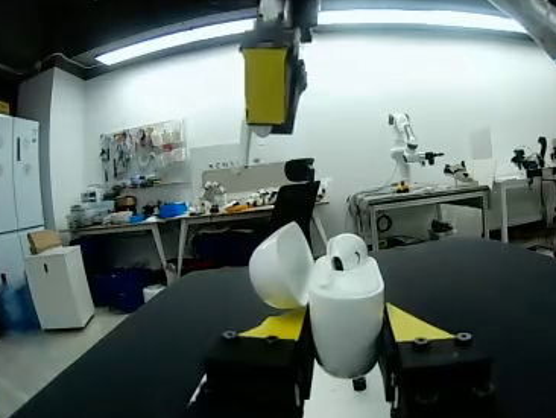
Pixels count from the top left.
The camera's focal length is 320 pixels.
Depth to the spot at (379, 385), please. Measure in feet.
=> It's about 0.7 ft away.
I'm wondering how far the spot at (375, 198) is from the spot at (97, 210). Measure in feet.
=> The distance is about 9.0 ft.
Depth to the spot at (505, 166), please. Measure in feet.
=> 9.1 ft or so.
